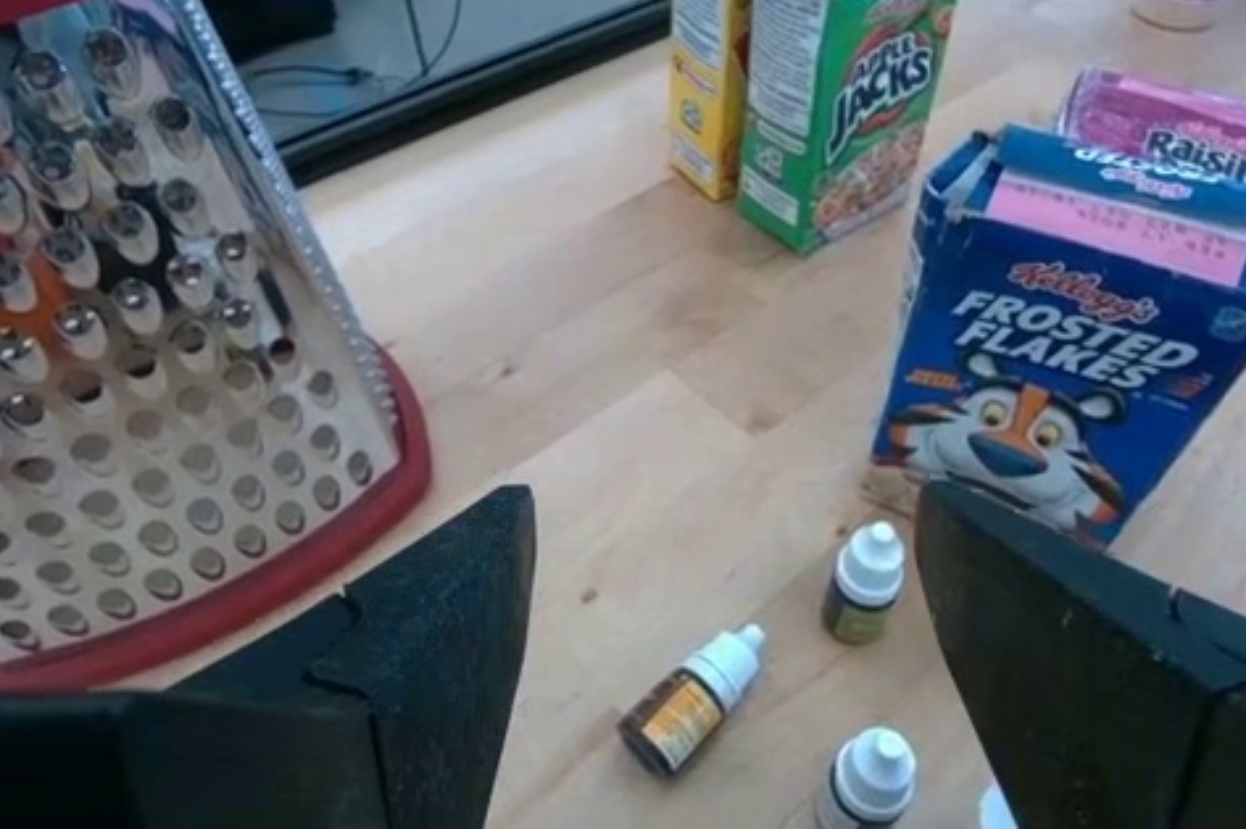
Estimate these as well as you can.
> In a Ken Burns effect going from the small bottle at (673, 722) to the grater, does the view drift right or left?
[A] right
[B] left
B
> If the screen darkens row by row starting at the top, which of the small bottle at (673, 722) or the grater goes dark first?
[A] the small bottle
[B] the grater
B
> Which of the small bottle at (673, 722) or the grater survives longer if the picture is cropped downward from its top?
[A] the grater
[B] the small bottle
B
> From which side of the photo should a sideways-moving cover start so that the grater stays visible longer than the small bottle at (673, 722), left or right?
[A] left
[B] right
B
